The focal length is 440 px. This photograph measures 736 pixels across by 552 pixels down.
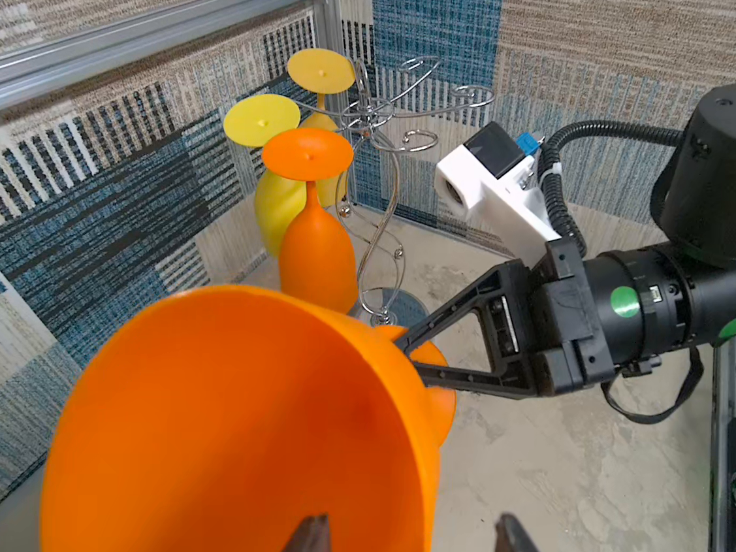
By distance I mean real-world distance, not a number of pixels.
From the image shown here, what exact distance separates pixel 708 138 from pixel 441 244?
25.48 inches

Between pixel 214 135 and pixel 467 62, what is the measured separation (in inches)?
15.63

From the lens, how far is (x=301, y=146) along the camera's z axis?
0.374 meters

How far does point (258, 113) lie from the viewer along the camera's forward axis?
46.2cm

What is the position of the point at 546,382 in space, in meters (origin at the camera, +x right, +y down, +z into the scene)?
(0.084, 0.047, 0.197)

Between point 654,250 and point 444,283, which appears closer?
point 654,250

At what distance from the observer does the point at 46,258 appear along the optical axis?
0.533m

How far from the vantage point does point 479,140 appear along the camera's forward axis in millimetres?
250

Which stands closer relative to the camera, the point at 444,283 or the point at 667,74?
the point at 667,74

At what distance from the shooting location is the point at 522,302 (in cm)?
21.8

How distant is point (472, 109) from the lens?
2.377 feet

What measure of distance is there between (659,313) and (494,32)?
0.555 m

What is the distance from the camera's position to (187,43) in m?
0.597

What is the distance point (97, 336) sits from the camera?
2.008 feet

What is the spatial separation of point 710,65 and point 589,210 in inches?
9.75

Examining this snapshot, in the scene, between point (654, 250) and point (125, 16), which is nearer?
point (654, 250)

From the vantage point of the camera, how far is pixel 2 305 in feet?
1.676

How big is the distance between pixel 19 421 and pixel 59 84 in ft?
1.207

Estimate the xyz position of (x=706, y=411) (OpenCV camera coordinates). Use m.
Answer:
(0.459, 0.172, 0.545)

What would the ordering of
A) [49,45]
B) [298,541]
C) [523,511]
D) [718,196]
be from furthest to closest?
[523,511] → [49,45] → [718,196] → [298,541]

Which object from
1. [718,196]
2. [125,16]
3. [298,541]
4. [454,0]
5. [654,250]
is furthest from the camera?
[454,0]

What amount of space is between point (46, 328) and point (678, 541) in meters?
0.755

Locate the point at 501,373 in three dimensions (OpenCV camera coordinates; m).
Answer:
(0.069, 0.047, 0.216)
